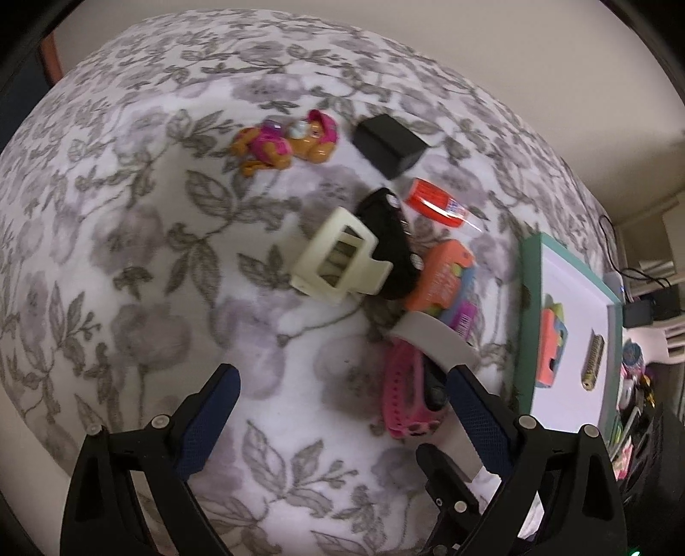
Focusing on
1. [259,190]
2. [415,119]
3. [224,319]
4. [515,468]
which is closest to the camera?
[515,468]

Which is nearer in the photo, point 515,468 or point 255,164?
point 515,468

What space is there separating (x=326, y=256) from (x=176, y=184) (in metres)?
0.134

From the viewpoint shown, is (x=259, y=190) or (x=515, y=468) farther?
(x=259, y=190)

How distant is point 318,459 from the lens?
14.7cm

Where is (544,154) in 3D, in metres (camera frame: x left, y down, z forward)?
(-0.353, -0.243, 0.305)

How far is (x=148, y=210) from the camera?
0.499 feet

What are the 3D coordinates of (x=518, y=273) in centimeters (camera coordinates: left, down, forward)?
(-17.6, -2.1, 21.9)

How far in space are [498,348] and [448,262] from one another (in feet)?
0.312

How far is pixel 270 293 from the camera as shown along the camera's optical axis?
0.535ft

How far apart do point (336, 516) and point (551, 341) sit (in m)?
0.235

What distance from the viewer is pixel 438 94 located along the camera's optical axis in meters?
0.257

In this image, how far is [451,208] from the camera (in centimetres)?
19.0

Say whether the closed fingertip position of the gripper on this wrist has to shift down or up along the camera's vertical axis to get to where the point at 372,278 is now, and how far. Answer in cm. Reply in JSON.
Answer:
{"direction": "up", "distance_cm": 4.4}

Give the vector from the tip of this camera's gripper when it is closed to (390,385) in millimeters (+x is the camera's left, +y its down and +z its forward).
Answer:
(-31, 23, 28)

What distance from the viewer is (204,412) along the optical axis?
0.076 meters

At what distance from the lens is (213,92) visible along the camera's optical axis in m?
0.183

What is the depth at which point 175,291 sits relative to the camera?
5.83 inches

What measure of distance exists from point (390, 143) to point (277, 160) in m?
0.088

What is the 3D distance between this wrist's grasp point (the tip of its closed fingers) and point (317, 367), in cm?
3.6

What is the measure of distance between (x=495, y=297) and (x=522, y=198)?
143 millimetres

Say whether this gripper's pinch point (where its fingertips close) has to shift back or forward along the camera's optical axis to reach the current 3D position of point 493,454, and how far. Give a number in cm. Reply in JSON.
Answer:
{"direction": "back", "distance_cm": 6.5}

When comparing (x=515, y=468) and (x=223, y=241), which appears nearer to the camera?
(x=515, y=468)

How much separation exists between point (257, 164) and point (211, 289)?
9.8 cm

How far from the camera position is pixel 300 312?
0.165 m

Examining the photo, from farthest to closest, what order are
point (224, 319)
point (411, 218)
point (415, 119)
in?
point (415, 119), point (411, 218), point (224, 319)

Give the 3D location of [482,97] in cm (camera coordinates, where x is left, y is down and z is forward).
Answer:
(-23.0, -32.0, 29.2)
